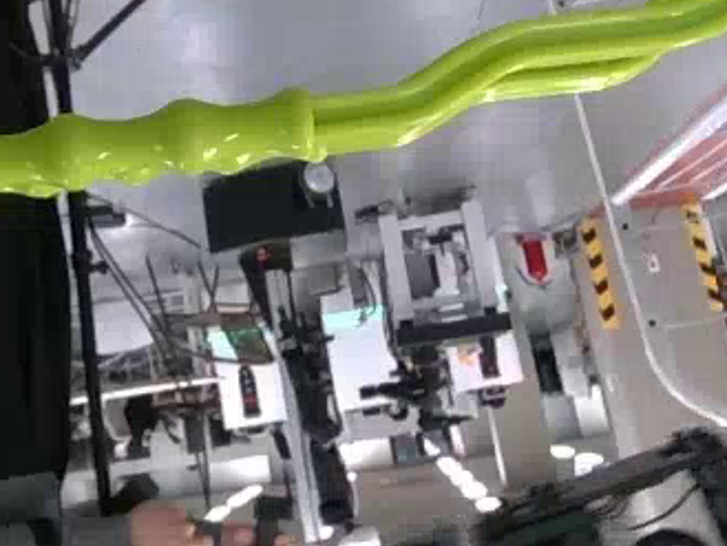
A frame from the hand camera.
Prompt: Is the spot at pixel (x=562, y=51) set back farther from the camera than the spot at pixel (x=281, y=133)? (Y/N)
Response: Y

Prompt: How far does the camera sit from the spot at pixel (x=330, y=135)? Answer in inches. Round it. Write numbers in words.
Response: Six inches

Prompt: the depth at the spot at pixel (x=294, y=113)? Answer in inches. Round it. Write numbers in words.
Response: Six inches

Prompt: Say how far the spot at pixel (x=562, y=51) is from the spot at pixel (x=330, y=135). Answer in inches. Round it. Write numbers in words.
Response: Two inches

